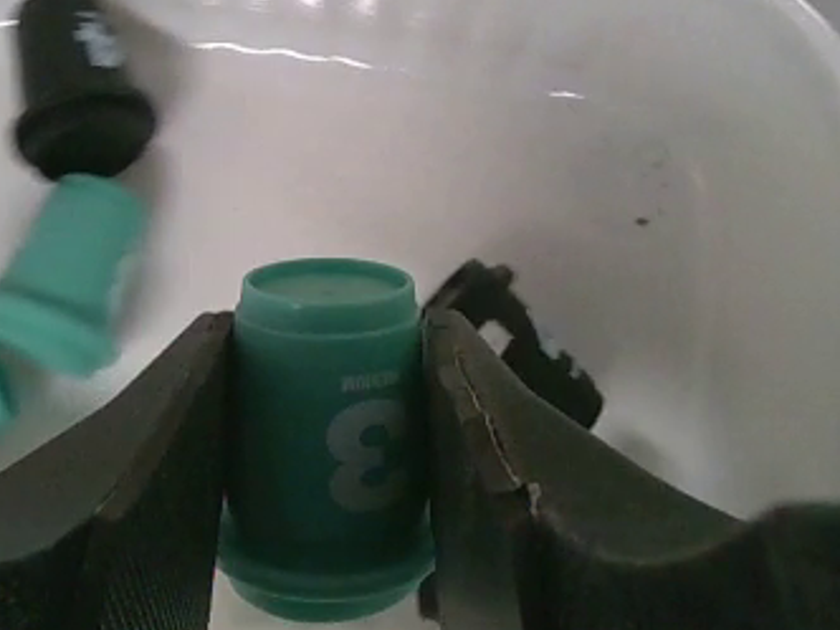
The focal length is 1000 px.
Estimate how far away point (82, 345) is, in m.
0.226
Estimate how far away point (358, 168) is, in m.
0.260
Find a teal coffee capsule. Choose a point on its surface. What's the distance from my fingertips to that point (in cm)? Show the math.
Where the fingertips would meet: at (293, 344), depth ~ 14.9 cm
Teal coffee capsule: at (327, 532), depth ~ 12.1 cm
Ahead = object depth - fingertip depth = 12.1 - 14.9 = -2.8 cm
Right of the fingertips ~ 0.5 cm
Down from the fingertips ~ 2.0 cm
Straight-line distance = sqrt(ahead**2 + right**2 + down**2) = sqrt((-2.8)**2 + 0.5**2 + 2.0**2) = 3.5 cm
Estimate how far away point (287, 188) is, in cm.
26.0
